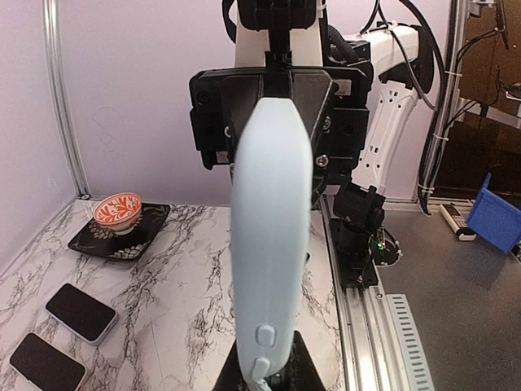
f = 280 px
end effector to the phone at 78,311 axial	0.19 m.
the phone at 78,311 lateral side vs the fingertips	Left.
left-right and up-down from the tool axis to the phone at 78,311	0.31 m left, 0.23 m down.
